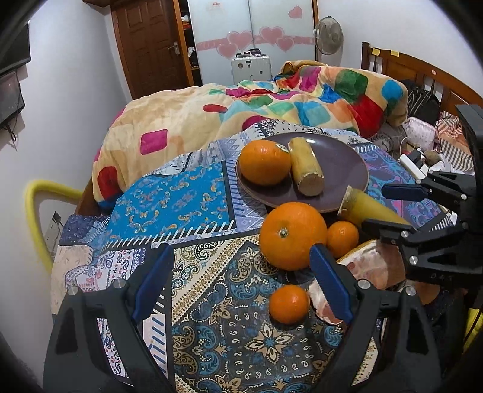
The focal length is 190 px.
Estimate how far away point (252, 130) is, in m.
0.437
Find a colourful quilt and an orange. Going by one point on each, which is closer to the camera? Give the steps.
Colourful quilt: at (161, 126), depth: about 52.4 cm
Orange: at (292, 227), depth: about 14.8 cm
Compare the depths: 14.8 < 52.4
Answer: orange
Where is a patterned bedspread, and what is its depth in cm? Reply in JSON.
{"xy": [210, 333], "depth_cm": 12.9}
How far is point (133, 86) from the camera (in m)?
1.931
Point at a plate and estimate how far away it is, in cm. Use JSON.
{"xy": [344, 168], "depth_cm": 25.0}
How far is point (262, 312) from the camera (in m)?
0.140
